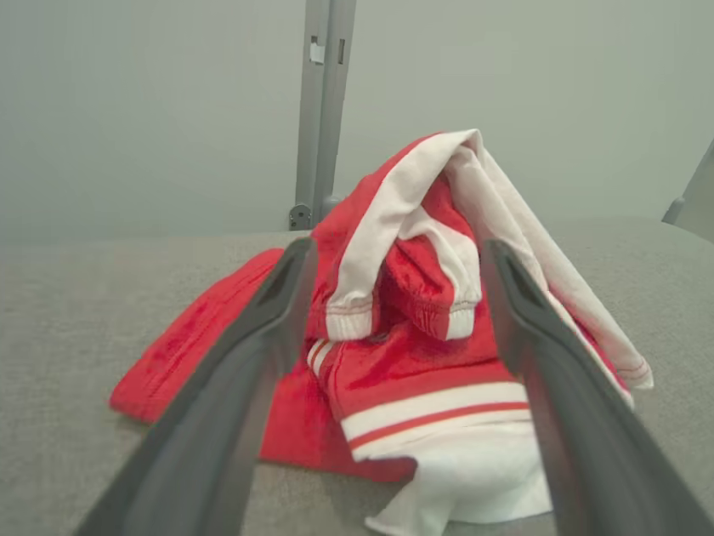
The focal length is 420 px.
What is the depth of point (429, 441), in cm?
16.9
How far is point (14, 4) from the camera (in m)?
0.45
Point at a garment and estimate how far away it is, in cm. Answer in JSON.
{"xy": [399, 395], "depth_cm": 17.9}
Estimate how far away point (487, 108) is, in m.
0.76
